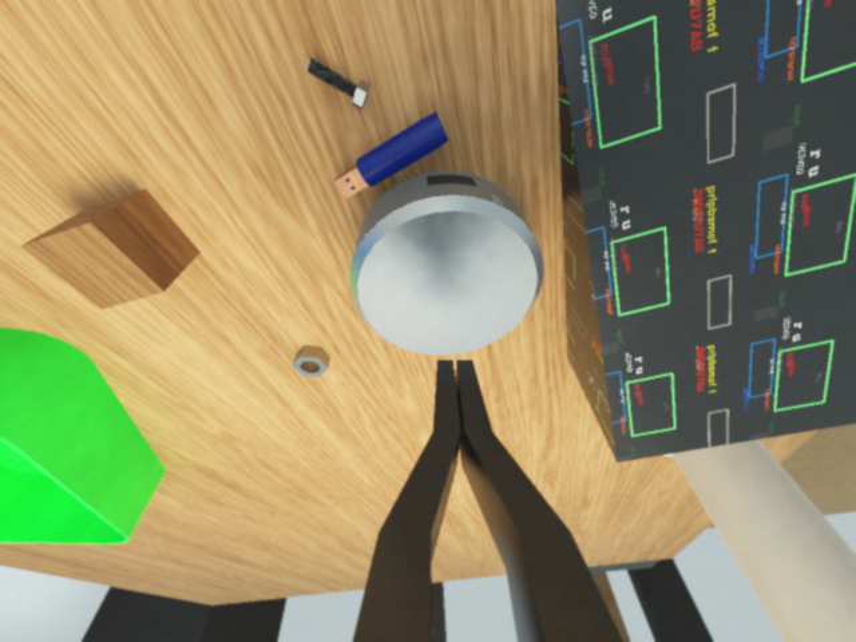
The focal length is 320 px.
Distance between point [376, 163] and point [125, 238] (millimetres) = 102 mm
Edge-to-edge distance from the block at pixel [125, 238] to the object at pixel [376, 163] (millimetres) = 81 mm
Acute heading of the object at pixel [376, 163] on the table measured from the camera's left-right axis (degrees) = 28°
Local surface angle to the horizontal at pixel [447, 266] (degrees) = 0°
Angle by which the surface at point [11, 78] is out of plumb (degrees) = 90°
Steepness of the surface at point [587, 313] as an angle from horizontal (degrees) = 90°
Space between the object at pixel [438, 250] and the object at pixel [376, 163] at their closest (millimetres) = 5 mm
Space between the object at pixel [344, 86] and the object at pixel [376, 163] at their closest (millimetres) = 13 mm
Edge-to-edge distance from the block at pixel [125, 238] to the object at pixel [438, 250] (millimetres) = 77 mm
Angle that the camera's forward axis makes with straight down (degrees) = 43°
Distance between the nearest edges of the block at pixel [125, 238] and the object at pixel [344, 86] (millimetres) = 89 mm
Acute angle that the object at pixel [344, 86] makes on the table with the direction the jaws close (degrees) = 28°
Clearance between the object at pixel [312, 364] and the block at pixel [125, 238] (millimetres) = 76 mm
